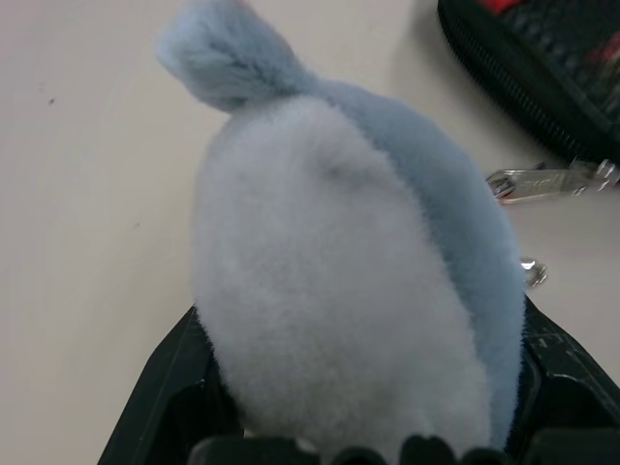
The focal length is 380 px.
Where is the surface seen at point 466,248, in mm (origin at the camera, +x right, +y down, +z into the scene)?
(25, 2, 62)

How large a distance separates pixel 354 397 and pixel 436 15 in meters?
0.165

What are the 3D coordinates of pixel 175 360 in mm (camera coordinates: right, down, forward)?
(-23, 21, 65)

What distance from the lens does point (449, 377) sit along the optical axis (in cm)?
5.8

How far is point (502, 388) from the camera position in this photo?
62 mm

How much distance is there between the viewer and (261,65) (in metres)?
0.064

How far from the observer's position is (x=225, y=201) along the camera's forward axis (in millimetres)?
65

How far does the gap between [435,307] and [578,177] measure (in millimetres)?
97

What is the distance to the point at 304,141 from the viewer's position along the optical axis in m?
0.061

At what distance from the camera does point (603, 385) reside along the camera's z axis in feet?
0.199

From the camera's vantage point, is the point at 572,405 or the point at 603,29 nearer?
the point at 572,405

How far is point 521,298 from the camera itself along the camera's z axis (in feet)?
0.221

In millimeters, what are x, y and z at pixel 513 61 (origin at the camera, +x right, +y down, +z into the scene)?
(73, -64, 136)

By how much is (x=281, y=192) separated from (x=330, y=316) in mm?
21

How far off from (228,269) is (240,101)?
3.0 centimetres

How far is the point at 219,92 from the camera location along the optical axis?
0.217 feet

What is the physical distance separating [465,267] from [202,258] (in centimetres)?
4.4

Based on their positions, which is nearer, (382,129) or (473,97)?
(382,129)

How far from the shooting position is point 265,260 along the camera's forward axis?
0.060 metres

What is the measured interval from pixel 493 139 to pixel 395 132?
0.092 meters

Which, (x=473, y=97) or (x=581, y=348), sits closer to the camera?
(x=581, y=348)
